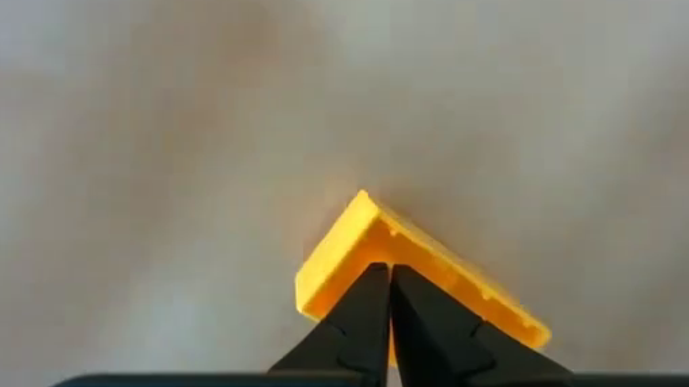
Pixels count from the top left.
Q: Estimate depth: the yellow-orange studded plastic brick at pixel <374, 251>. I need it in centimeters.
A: 10.8 centimeters
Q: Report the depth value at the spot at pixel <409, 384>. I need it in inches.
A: 3.3 inches
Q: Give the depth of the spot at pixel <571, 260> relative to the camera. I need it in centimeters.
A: 13.9 centimeters
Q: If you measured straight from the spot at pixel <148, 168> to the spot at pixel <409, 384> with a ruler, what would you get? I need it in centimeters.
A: 8.0 centimeters
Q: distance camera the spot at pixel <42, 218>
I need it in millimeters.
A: 110 millimeters
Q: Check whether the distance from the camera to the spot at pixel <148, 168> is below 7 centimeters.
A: no
